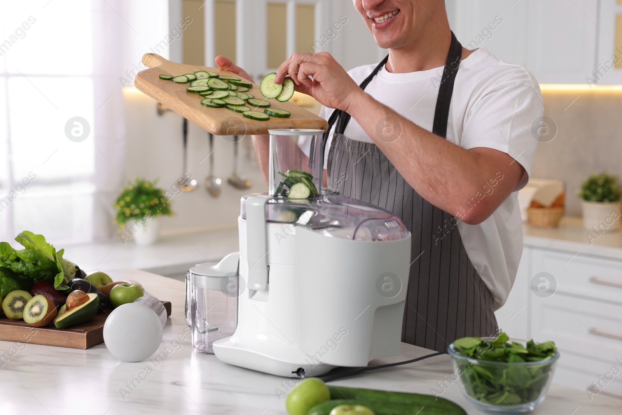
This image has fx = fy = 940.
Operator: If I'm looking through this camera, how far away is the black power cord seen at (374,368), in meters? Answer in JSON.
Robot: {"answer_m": 1.561}
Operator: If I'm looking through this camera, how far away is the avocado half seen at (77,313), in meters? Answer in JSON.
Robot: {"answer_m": 1.664}
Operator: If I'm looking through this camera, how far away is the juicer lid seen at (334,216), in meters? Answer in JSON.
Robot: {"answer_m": 1.480}
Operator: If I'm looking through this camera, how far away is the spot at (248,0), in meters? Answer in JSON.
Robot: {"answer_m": 3.097}
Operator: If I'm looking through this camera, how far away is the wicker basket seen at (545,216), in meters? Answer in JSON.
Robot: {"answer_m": 3.146}
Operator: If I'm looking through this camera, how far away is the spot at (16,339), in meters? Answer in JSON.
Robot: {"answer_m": 1.683}
